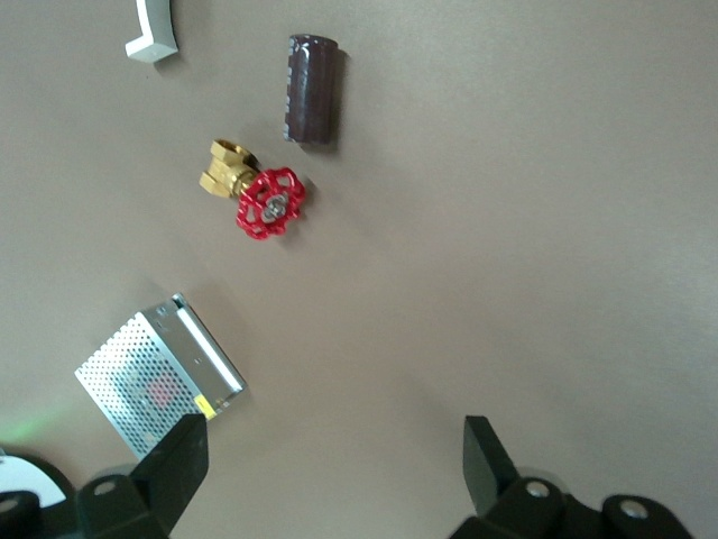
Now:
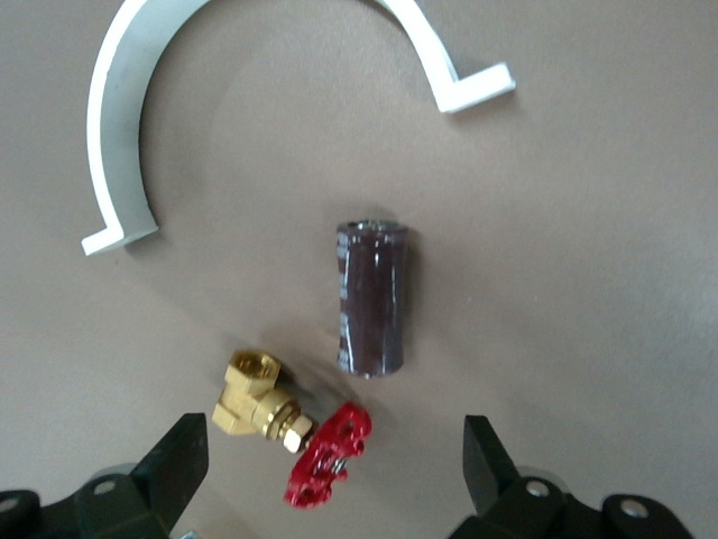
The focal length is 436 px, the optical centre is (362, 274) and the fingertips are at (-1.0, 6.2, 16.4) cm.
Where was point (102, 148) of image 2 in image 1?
out of view
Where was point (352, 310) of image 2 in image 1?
[292, 92]
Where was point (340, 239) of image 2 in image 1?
[290, 43]
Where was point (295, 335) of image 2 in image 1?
[262, 131]
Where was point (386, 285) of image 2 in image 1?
[316, 75]
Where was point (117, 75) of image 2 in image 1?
out of view
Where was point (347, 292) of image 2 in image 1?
[290, 79]
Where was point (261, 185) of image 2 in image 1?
[249, 18]
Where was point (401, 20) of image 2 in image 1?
out of view
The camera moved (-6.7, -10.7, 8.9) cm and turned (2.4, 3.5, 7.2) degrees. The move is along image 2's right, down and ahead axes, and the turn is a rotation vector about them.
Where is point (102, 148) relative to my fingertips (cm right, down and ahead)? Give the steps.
Same point in image 1: out of view, so can't triangulate
Depth by eye ≈ 18.8 cm
Right of the camera = (x - centre x) * depth / focal length = (102 - 362) * 18.8 / 436 = -11.2 cm
Down from the camera = (y - centre y) * depth / focal length = (148 - 274) * 18.8 / 436 = -5.4 cm
Offset = (right, down, depth) - fingertips = (-11.2, -5.4, 18.8) - (-1.0, 6.2, 16.4) = (-10.2, -11.6, 2.4) cm
Is that point where the fingertips would close? no
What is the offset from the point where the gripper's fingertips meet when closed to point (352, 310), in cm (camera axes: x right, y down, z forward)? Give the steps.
Same point in image 1: (292, 92)
Lens distortion: small
With the camera's turn undone = (292, 92) rotated by (-2.4, -3.5, -7.2) degrees = (245, 123)
Parallax in y = 123 - 310 = -187 px
Pixels from centre = 123 - 274 = -151 px
Depth = (focal length * move down - pixels from centre * move ahead) / parallax = (436 * (-10.7) - (-151) * 8.9) / (-187) = (-4665.2 - (-1343.9)) / (-187) = -3321.3 / (-187) = 17.8 cm
Right of the camera = (x - centre x) * depth / focal length = (352 - 362) * 17.8 / 436 = -0.4 cm
Down from the camera = (y - centre y) * depth / focal length = (310 - 274) * 17.8 / 436 = 1.5 cm
Offset = (right, down, depth) - fingertips = (-0.4, 1.5, 17.8) - (-1.0, 6.2, 16.4) = (0.6, -4.7, 1.4) cm
Is that point where the fingertips would close? no
